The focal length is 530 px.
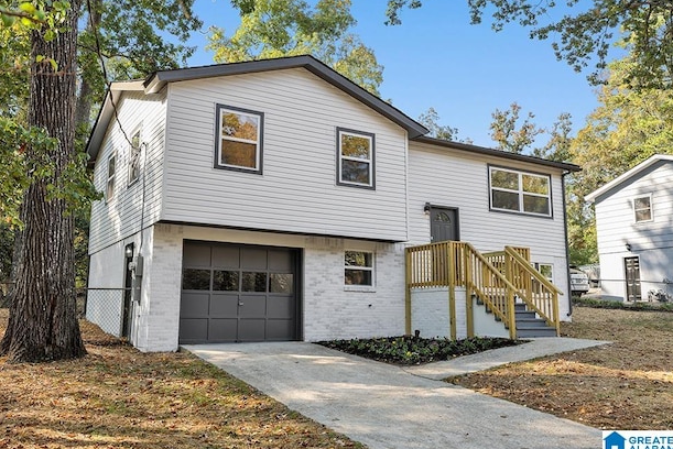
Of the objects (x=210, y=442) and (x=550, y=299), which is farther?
(x=550, y=299)

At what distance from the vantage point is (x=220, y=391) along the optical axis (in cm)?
718

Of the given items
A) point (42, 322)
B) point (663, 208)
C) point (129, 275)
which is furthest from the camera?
point (663, 208)

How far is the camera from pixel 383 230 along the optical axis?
498 inches

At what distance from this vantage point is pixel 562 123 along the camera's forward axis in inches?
1524

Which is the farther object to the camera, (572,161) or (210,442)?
(572,161)

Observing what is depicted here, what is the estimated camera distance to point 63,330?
8942mm

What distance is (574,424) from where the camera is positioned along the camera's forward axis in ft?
19.5

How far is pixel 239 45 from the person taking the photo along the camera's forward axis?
92.2 feet

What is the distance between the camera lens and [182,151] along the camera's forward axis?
34.3ft

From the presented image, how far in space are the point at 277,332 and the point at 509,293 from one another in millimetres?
5122

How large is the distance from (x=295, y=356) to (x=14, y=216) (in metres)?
5.22

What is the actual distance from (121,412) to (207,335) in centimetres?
527

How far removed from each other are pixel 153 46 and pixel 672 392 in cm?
1797

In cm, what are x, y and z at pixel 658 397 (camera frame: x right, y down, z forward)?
(416, 224, 693)

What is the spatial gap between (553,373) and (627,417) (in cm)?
215

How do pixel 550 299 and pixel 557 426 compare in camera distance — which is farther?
pixel 550 299

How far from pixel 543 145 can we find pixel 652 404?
34.4 meters

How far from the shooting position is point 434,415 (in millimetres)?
6212

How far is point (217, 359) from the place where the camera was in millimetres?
9356

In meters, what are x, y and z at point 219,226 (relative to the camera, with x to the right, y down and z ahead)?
(-2.36, 0.03, 10.79)

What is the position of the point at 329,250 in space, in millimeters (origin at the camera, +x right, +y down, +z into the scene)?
(-155, 606, 12512)

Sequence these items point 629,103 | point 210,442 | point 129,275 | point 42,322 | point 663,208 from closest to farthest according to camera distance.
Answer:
1. point 210,442
2. point 42,322
3. point 129,275
4. point 663,208
5. point 629,103
